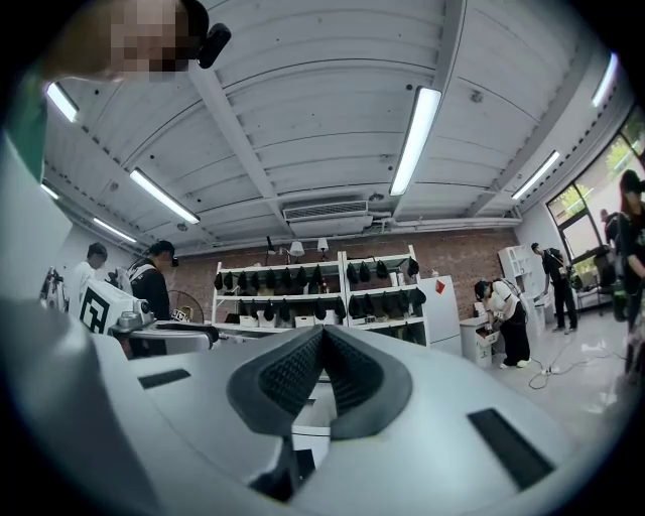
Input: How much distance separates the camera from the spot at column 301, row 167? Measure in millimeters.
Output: 1864
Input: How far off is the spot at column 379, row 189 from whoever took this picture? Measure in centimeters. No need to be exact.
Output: 226
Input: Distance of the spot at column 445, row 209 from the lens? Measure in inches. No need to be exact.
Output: 106
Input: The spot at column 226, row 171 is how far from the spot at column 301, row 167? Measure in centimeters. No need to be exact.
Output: 106
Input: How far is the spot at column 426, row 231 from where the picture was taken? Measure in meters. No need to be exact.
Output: 2.67
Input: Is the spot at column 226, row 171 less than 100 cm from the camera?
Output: No.
